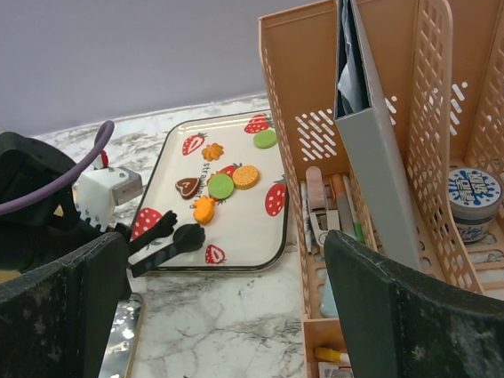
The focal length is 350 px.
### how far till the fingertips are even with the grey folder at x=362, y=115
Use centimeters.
6.3 cm

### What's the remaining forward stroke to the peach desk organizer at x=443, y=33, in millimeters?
217 mm

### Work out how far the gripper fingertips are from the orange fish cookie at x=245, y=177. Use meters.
0.446 m

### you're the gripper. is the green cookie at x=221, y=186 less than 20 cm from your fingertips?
no

